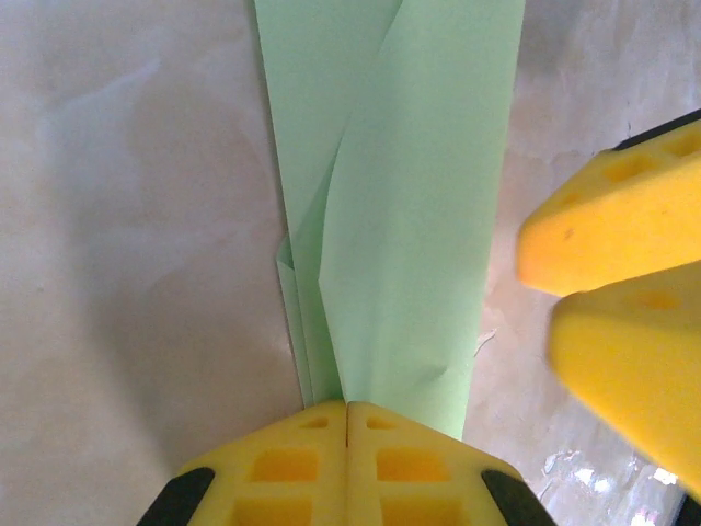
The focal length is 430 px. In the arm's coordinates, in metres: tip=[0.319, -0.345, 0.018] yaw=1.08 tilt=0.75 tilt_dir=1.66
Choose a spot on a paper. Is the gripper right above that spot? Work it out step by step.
Paper: at (390, 92)
Where the gripper would land: (339, 420)
Gap right in the picture ≈ 0.009 m
Gap up in the picture ≈ 0.072 m
Picture right, in the arm's axes = (cos(yaw), sin(yaw)) = (cos(1.08), sin(1.08)) = (0.471, 0.882)
Picture up, in the arm's axes = (-sin(yaw), cos(yaw)) = (-0.882, 0.471)
Move = gap right × picture right + gap up × picture up = 0.009 × (0.471, 0.882) + 0.072 × (-0.882, 0.471) = (-0.059, 0.042) m
Goal = tip + move = (0.319, -0.345) + (-0.059, 0.042) = (0.260, -0.303) m
Distance to move = √((-0.059)² + 0.042²) = 0.072 m
Lined up (within 0.02 m)? 0.072 ≥ 0.02, so no
